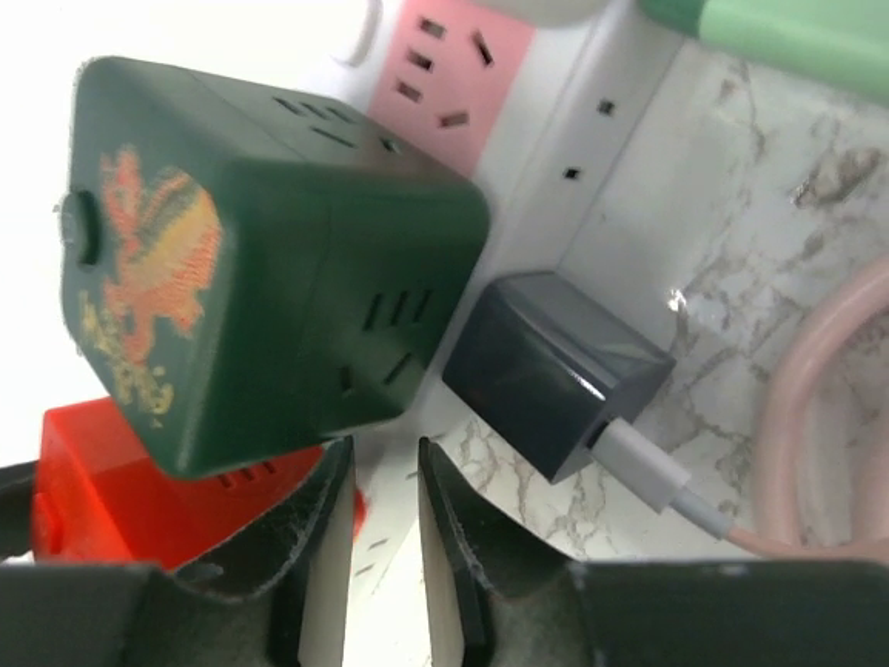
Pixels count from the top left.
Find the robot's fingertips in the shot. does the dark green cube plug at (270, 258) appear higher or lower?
higher

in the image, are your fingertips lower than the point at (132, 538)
no

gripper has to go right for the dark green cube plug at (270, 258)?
no

